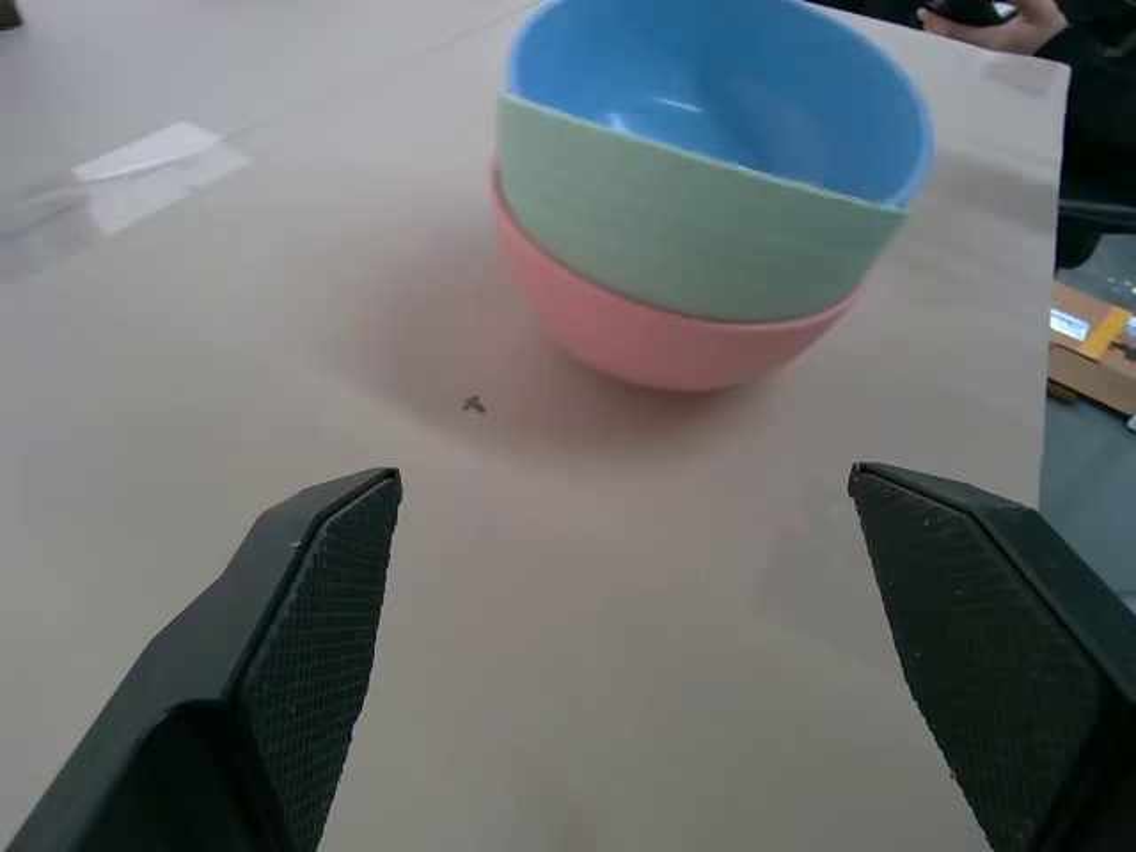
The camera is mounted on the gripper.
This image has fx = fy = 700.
From the green bowl at (677, 222) to the pink bowl at (666, 338) it is 0.04 m.
In real life, the green bowl at (677, 222) is about 0.11 m long.
Between the green bowl at (677, 222) and the pink bowl at (666, 338), the lens is nearest to the green bowl.
